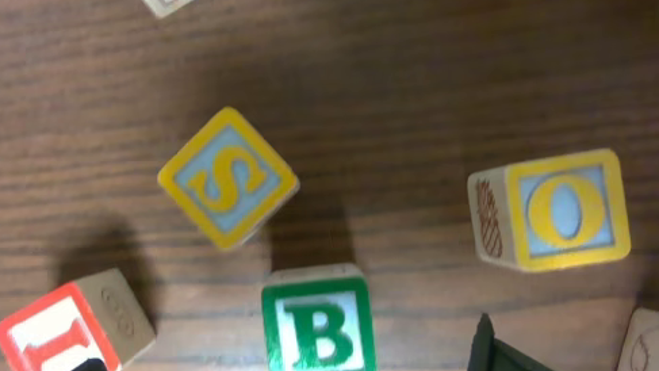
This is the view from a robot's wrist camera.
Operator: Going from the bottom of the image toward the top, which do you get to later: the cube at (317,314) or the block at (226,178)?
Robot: The block.
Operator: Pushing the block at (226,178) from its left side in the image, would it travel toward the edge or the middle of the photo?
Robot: The middle.
